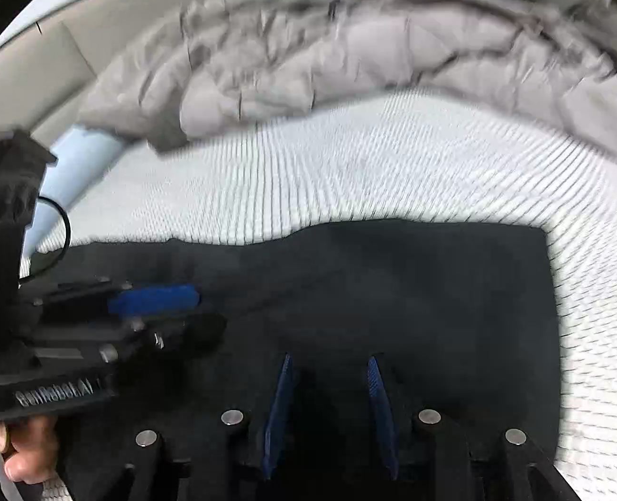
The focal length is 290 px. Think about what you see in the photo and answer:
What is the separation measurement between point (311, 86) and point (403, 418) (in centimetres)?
37.8

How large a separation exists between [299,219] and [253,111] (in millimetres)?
244

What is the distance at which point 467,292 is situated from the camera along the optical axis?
0.134 meters

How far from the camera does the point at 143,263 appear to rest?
8.28 inches

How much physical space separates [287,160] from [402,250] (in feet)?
0.504

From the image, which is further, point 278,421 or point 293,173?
point 293,173

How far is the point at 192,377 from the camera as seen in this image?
0.130 meters

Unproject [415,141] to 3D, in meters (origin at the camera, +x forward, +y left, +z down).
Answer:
(0.241, -0.095, -0.102)

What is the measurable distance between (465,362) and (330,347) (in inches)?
2.54

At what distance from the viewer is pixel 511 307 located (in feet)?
0.400

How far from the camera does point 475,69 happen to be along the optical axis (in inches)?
10.88

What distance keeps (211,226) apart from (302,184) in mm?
79

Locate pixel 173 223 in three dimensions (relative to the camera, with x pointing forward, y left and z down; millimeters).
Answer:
(243, 121, -27)

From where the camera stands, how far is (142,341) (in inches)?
4.57

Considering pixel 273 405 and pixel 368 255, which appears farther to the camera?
pixel 368 255

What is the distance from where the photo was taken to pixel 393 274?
0.151 m

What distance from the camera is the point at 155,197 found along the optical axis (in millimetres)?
296

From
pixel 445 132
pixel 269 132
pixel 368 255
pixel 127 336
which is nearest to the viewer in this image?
pixel 127 336

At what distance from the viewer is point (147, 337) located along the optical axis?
119 mm

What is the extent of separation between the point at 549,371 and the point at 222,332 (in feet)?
0.577

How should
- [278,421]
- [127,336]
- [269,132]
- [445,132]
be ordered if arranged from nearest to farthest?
[278,421], [127,336], [445,132], [269,132]

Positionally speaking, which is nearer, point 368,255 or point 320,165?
point 368,255

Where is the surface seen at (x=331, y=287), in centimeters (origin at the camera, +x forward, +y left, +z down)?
(15.5, -1.2, 2.0)
